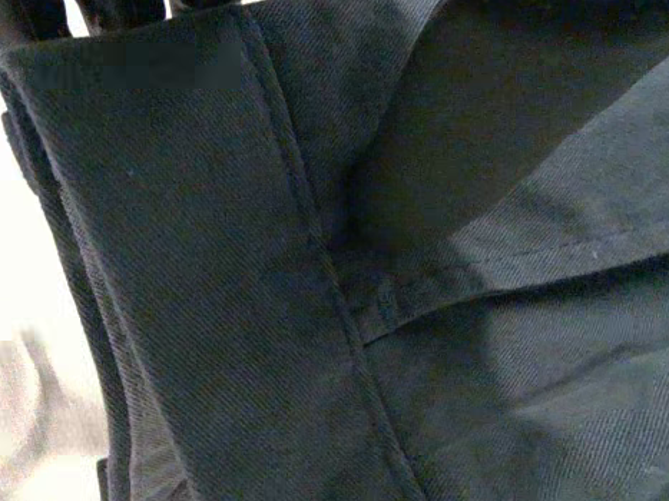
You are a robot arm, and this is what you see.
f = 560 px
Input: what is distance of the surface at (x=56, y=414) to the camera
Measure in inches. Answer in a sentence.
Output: The estimated depth of the surface at (x=56, y=414) from the camera is 13.8 in.
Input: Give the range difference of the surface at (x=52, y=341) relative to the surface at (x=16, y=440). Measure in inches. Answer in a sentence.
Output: Relative to the surface at (x=16, y=440), the surface at (x=52, y=341) is further back by 2.1 in.
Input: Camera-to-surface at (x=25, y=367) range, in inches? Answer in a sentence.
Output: The distance between the lens and the surface at (x=25, y=367) is 13.8 in.
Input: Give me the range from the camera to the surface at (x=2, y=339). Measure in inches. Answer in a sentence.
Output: The surface at (x=2, y=339) lies at roughly 14.1 in from the camera.
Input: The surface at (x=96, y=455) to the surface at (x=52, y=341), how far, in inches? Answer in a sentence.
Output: Measured in 3D, the distance from the surface at (x=96, y=455) to the surface at (x=52, y=341) is 3.5 in.
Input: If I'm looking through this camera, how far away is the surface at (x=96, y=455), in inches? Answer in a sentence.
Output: Relative to the camera, the surface at (x=96, y=455) sits at a depth of 13.0 in.
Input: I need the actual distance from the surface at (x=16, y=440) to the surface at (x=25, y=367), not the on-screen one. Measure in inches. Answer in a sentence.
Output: The segment joining the surface at (x=16, y=440) and the surface at (x=25, y=367) has a length of 2.1 in.
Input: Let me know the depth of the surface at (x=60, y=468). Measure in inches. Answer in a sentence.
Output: The distance between the lens and the surface at (x=60, y=468) is 12.3 in.
